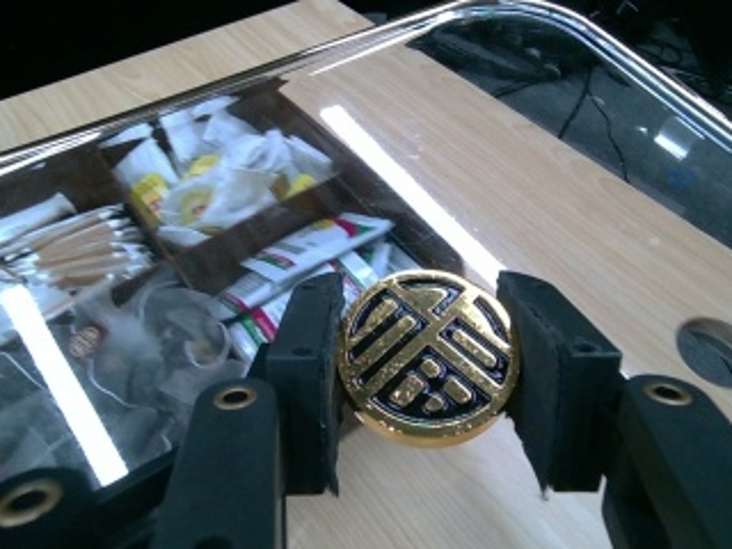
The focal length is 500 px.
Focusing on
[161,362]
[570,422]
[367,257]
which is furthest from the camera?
[367,257]

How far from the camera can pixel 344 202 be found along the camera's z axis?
1.098ft

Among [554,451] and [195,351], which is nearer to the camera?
[554,451]

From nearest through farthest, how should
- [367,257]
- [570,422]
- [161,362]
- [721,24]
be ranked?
[570,422] < [161,362] < [367,257] < [721,24]

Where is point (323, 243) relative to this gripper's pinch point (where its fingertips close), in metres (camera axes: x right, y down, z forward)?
(-0.035, -0.024, 0.176)

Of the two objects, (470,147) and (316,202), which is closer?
(316,202)

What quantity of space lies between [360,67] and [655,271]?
12.97 inches

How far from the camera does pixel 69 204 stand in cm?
33.1

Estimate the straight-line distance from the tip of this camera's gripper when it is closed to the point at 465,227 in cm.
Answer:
26.3

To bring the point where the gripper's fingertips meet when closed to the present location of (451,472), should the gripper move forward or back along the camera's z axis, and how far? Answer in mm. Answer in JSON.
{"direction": "forward", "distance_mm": 147}

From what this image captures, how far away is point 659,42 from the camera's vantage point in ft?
5.772

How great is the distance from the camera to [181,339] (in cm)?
24.6

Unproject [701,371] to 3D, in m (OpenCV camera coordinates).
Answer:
(0.202, 0.059, 0.293)

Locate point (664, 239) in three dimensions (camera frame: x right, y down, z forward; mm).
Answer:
(218, -26, 357)

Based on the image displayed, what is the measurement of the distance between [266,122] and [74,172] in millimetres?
136

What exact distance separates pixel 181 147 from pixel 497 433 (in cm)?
27.9

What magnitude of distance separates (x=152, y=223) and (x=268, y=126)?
0.394ft

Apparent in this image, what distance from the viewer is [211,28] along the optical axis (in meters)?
0.587

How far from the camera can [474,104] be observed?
457mm

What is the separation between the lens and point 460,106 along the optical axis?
455mm

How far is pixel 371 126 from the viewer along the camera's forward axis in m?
0.437

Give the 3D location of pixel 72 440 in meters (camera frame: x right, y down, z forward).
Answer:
(-0.129, 0.073, 0.220)

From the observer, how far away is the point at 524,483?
10.05 inches

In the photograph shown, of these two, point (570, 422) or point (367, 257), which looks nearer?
point (570, 422)

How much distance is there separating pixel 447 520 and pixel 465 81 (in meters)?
0.395

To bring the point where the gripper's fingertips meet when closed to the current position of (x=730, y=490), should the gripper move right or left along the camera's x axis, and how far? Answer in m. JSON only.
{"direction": "right", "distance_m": 0.026}

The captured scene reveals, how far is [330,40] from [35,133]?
0.292 meters
